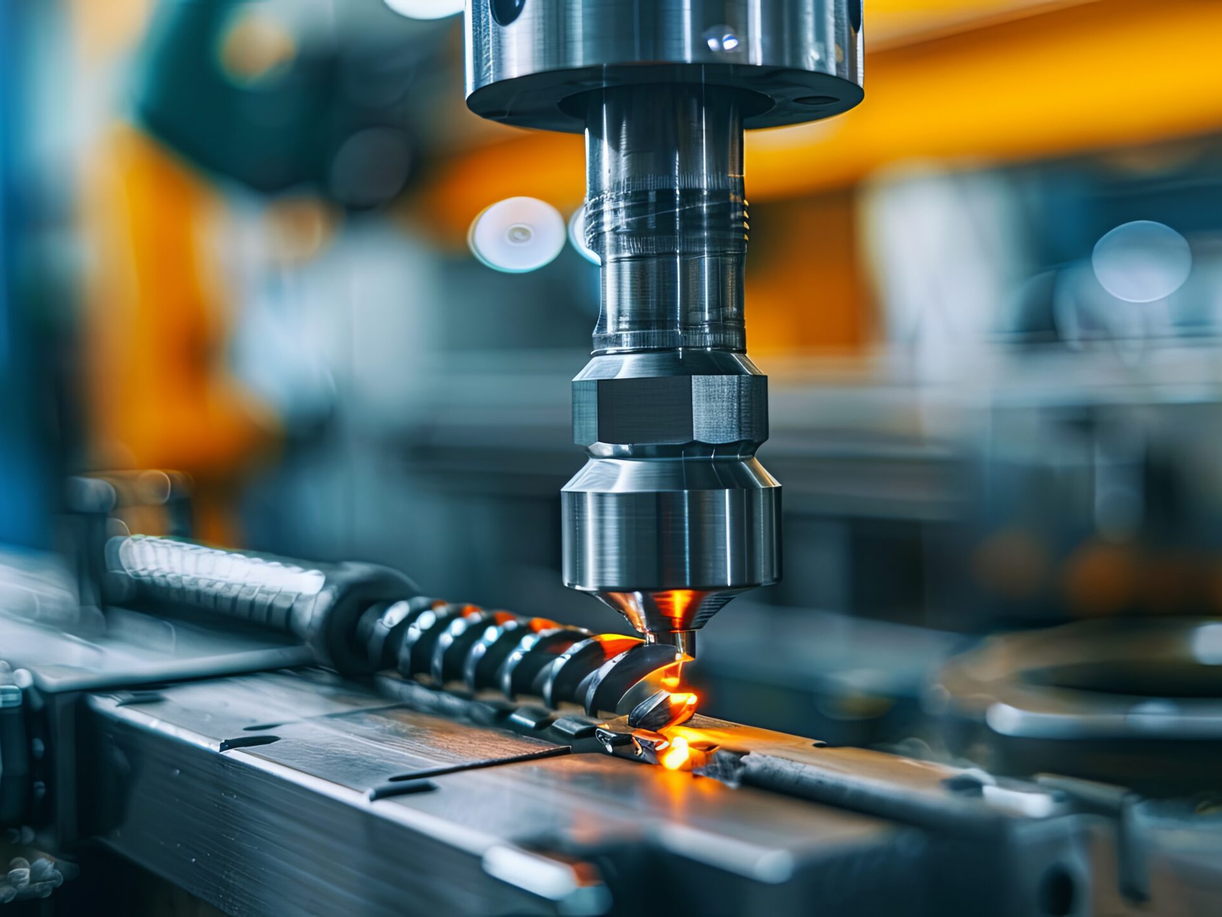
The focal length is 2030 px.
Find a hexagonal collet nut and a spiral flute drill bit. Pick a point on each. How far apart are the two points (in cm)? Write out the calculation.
Hexagonal collet nut: pixel (669, 406), depth ≈ 37.5 cm
Spiral flute drill bit: pixel (411, 628), depth ≈ 46.1 cm
Offset across the image ≈ 7.4 cm
Depth offset = 46.1 − 37.5 = 8.6 cm
Total distance = √(offset across the image² + depth offset²) = √(7.4² + 8.6²) = 11.3 cm
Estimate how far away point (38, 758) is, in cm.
45.2
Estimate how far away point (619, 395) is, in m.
0.379
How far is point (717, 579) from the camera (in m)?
0.375
